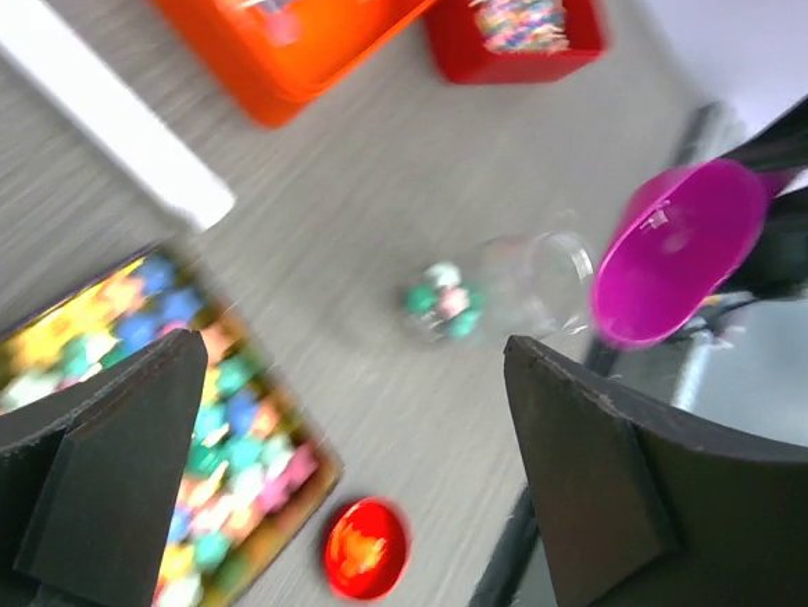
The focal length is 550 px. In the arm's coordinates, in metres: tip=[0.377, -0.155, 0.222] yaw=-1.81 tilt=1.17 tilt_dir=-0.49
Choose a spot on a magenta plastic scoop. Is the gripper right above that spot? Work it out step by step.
Magenta plastic scoop: pixel (692, 224)
Where the gripper would land: (176, 374)
Gap right in the image ≈ 0.193 m
Gap up in the image ≈ 0.068 m
Image right, in the arm's axes = (cos(yaw), sin(yaw)) = (cos(-1.81), sin(-1.81)) = (-0.237, -0.972)
Image up, in the arm's axes = (-sin(yaw), cos(yaw)) = (0.972, -0.237)
Move = gap right × image right + gap up × image up = 0.193 × (-0.237, -0.972) + 0.068 × (0.972, -0.237) = (0.020, -0.204) m
Target = tip + move = (0.377, -0.155) + (0.020, -0.204) = (0.397, -0.359) m
Length of the move = √(0.020² + (-0.204)²) = 0.205 m
Lined up (within 0.02 m)? 0.205 ≥ 0.02, so no
